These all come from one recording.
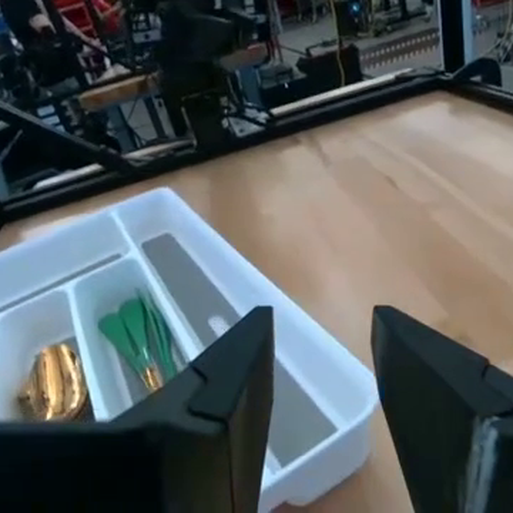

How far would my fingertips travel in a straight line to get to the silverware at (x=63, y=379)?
The gap from the gripper tips to the silverware at (x=63, y=379) is around 24.2 centimeters.
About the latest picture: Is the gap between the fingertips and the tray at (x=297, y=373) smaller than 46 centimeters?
yes
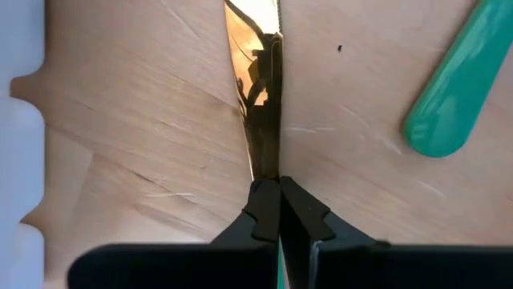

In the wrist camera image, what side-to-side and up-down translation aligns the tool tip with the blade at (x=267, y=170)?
To center the blade at (x=267, y=170) on the tool axis, the gripper moves 0.6 centimeters to the left and 0.8 centimeters up.
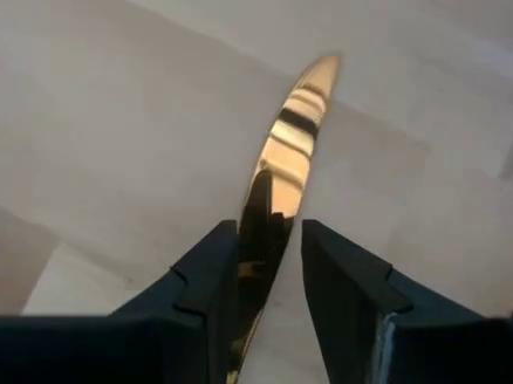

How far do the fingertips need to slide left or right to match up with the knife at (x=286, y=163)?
The side offset from the fingertips to the knife at (x=286, y=163) works out to 0.8 centimeters to the right.
